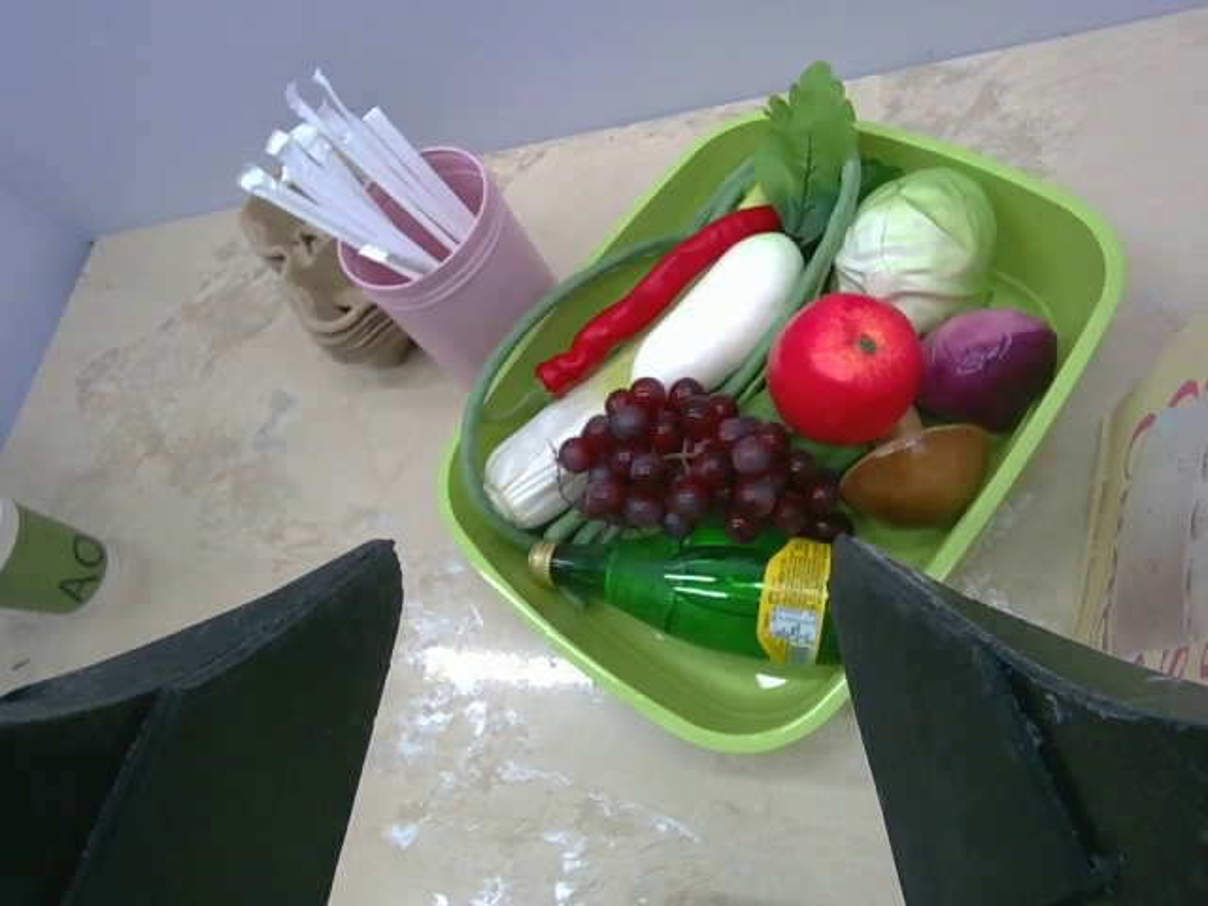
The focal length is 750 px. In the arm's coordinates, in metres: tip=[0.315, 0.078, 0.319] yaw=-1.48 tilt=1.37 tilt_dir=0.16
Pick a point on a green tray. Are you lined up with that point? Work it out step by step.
Green tray: pixel (1059, 265)
Where the gripper would land if lowered straight down: (781, 721)
Offset right in the image ~ 0.176 m
Offset up in the image ~ 0.234 m
Image right, in the arm's axes = (cos(yaw), sin(yaw)) = (cos(-1.48), sin(-1.48)) = (0.091, -0.996)
Image up, in the arm's axes = (-sin(yaw), cos(yaw)) = (0.996, 0.091)
Move = offset right * image right + offset up * image up = 0.176 * (0.091, -0.996) + 0.234 * (0.996, 0.091) = (0.249, -0.154) m
New position = tip + move = (0.315, 0.078) + (0.249, -0.154) = (0.564, -0.076) m
Length of the move = sqrt(0.249**2 + (-0.154)**2) = 0.293 m
Lined up (within 0.02 m)? 0.293 >= 0.02, so no
